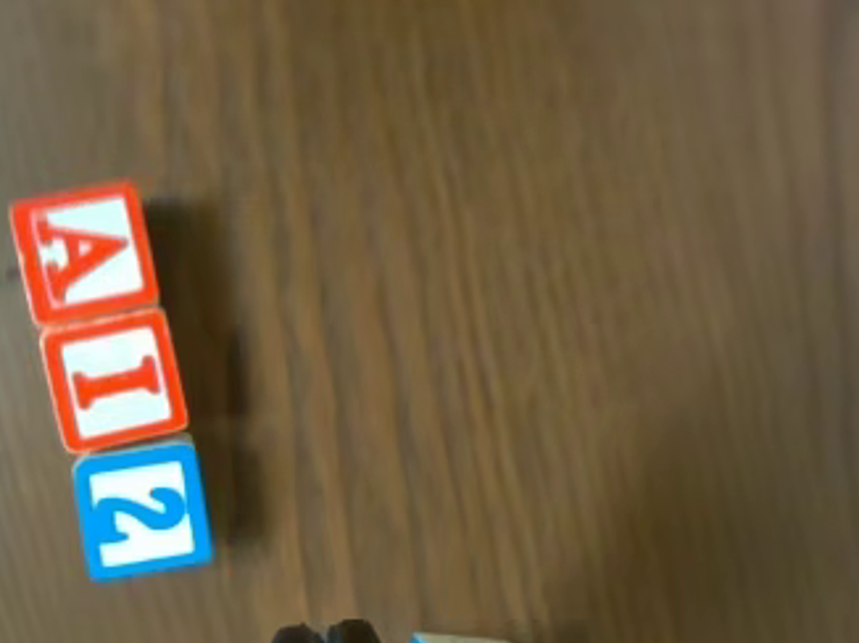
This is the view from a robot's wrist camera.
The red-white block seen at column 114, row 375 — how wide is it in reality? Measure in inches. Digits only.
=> 1
